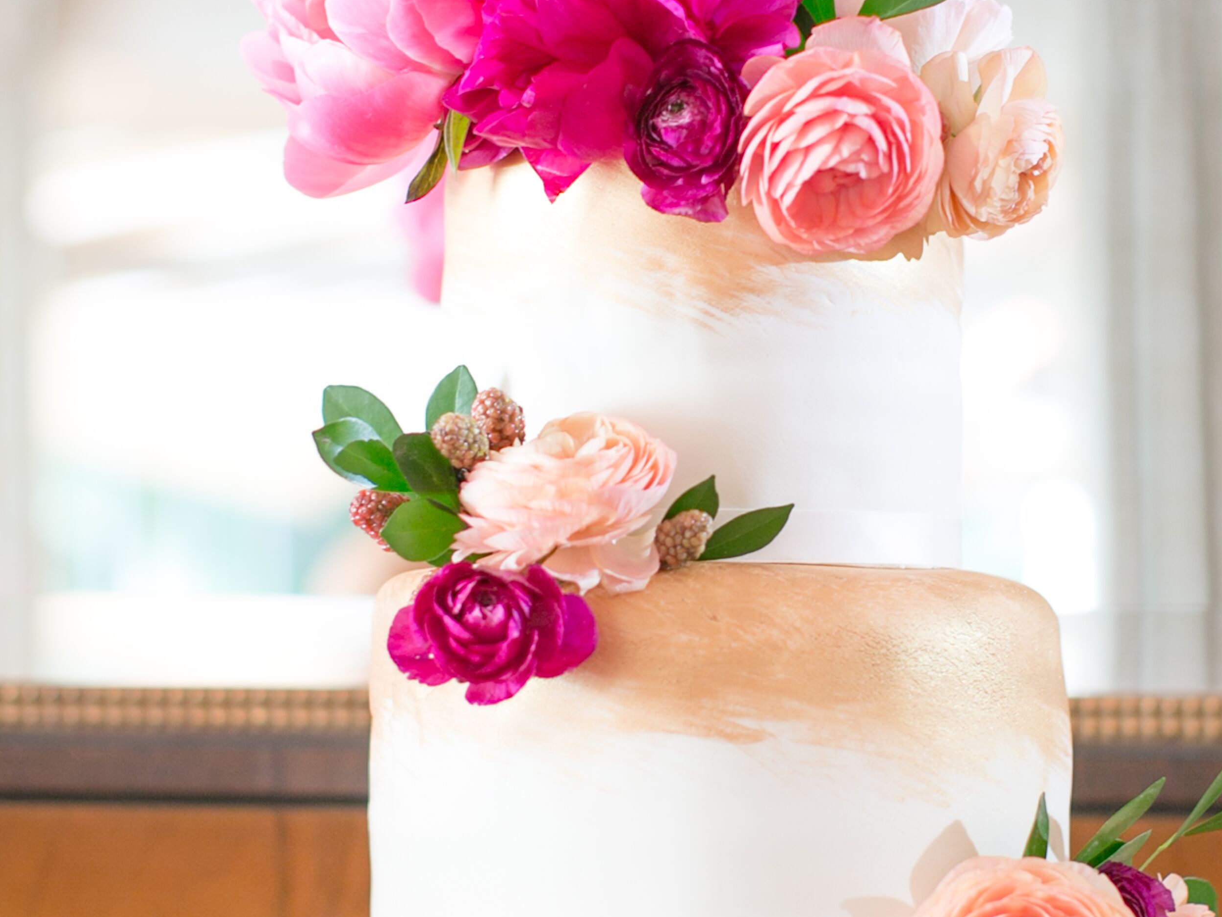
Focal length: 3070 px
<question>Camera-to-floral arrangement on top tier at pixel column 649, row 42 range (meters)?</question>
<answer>Approximately 0.856 meters</answer>
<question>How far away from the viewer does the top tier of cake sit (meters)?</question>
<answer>Approximately 0.887 meters</answer>
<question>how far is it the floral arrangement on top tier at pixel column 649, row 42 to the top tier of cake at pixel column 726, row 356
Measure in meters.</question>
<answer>Approximately 0.093 meters</answer>
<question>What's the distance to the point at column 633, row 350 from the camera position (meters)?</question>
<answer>Approximately 0.889 meters</answer>
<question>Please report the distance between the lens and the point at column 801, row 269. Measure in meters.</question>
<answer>Approximately 0.889 meters</answer>
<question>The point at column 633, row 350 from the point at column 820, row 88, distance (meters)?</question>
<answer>Approximately 0.100 meters</answer>
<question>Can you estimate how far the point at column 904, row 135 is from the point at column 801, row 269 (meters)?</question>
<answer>Approximately 0.061 meters</answer>
